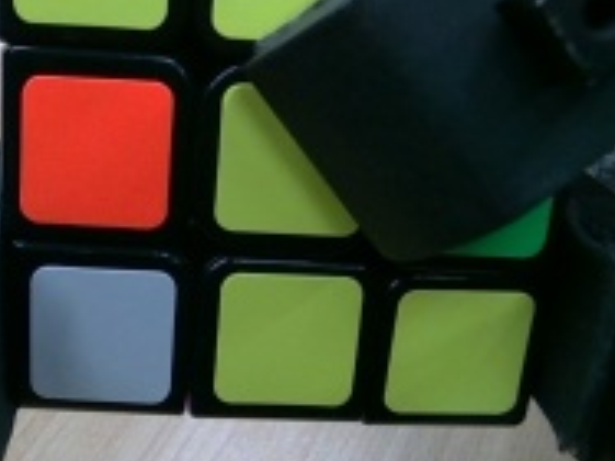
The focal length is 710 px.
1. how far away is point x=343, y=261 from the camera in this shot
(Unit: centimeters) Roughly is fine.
Somewhere near 8 cm.
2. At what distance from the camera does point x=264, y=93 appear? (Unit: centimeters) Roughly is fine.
9 cm or so.
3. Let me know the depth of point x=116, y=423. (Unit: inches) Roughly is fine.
It's 7 in away.
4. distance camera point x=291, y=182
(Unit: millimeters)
Its depth is about 81 mm.
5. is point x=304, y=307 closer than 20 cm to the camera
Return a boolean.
true
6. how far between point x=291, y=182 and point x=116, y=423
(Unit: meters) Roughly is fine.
About 0.13 m apart.
